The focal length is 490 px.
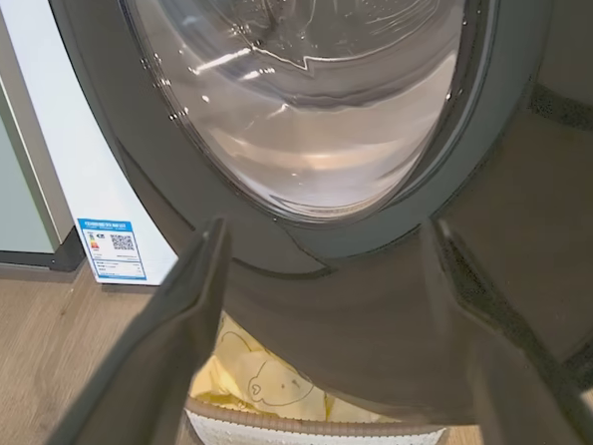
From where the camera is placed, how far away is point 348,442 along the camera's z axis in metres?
0.441

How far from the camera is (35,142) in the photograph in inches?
21.91

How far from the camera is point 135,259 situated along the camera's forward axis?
0.676 meters

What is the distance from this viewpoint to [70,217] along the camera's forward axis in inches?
26.05

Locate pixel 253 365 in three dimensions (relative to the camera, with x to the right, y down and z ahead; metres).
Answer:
(-0.045, 0.154, 0.561)

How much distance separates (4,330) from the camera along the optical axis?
27.86 inches

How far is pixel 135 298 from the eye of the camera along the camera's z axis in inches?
29.09

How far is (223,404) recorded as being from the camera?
56.3 cm

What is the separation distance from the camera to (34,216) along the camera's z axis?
633 mm

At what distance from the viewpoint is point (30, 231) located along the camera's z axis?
65.3 centimetres

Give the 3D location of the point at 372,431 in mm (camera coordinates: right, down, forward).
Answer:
(64, 172, 428)
